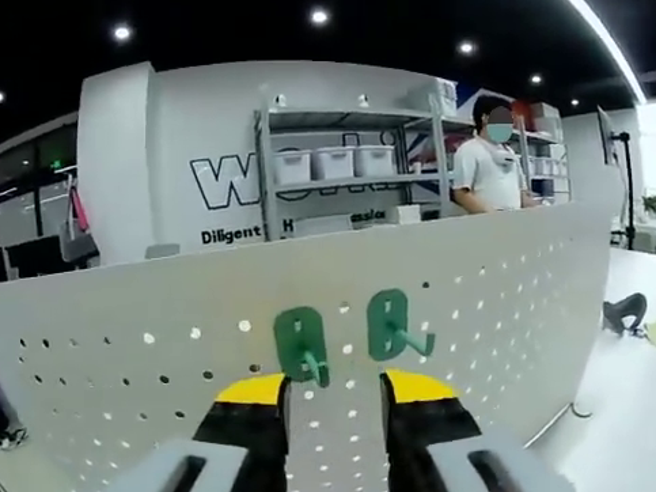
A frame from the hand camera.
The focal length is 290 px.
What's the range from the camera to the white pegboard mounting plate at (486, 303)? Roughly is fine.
0.2 metres
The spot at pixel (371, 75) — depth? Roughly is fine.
2.7 metres
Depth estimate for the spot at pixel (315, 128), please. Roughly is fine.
2.5 metres
